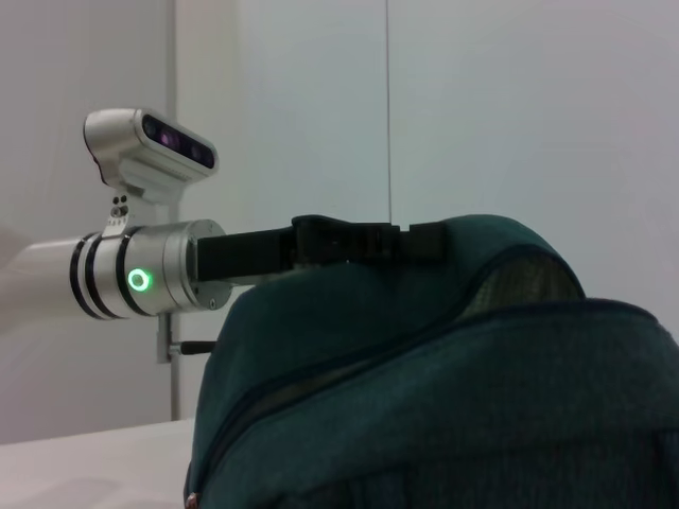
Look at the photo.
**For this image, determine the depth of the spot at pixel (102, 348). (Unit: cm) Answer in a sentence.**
The spot at pixel (102, 348) is at a depth of 113.1 centimeters.

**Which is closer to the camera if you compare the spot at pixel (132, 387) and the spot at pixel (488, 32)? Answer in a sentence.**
Of the spot at pixel (132, 387) and the spot at pixel (488, 32), the one in front from the camera's view is the spot at pixel (488, 32).

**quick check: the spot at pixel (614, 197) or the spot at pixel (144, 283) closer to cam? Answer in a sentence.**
Of the spot at pixel (614, 197) and the spot at pixel (144, 283), the lower depth value goes to the spot at pixel (144, 283).

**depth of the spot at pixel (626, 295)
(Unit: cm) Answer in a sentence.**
Along the camera's viewing axis, the spot at pixel (626, 295) is 47.8 centimeters out.

